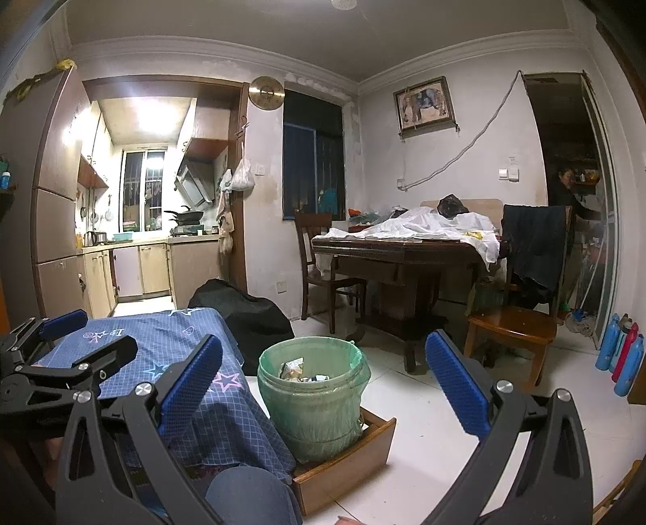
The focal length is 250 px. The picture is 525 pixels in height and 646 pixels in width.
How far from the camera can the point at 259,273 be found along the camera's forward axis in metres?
1.94

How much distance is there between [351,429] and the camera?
512 millimetres

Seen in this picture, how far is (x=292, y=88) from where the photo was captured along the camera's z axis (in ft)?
6.53

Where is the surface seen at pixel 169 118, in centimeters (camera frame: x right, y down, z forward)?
(-193.9, -185.7, 221.1)

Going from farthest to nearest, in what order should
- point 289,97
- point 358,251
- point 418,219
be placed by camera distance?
point 289,97 > point 418,219 > point 358,251

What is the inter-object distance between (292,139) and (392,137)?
0.99 metres

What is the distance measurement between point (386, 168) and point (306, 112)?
1.01 meters

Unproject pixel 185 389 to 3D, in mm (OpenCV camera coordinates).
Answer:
(-57, 50, 80)

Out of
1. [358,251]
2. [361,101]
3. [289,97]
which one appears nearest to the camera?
[358,251]

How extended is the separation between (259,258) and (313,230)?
0.55 metres

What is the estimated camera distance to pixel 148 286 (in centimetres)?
276.8

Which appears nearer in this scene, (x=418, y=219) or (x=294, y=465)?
(x=294, y=465)

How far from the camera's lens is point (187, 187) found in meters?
2.65

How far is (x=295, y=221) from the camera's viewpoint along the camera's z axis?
209.9cm

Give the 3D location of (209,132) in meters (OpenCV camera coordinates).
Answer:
(-1.023, -1.192, 1.781)

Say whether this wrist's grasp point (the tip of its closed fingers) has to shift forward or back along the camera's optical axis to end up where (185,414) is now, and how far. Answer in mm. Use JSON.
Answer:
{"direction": "back", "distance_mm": 53}

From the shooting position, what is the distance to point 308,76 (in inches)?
78.19

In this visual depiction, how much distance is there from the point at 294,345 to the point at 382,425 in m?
0.35

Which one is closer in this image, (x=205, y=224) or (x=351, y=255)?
(x=351, y=255)

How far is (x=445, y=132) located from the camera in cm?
171.1

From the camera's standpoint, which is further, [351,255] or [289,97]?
[289,97]

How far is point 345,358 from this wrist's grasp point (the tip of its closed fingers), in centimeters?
52.8

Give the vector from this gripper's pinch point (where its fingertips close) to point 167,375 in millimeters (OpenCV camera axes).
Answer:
(-66, 8, -49)

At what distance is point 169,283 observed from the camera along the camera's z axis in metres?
2.94

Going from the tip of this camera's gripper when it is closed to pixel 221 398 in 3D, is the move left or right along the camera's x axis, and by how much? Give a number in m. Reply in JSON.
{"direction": "left", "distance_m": 0.183}

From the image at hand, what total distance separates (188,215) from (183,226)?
5.56 inches

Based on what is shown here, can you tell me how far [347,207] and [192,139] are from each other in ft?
5.60
